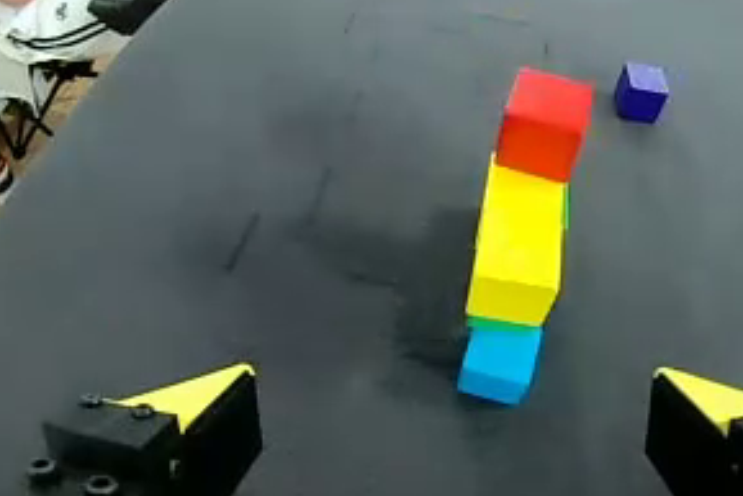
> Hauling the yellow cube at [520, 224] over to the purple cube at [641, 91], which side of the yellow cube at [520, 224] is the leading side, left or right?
right
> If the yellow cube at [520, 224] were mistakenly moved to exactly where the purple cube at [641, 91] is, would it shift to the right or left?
right
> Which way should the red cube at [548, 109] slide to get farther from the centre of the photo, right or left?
right
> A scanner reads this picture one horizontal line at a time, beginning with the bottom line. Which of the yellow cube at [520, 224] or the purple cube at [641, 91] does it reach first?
the yellow cube
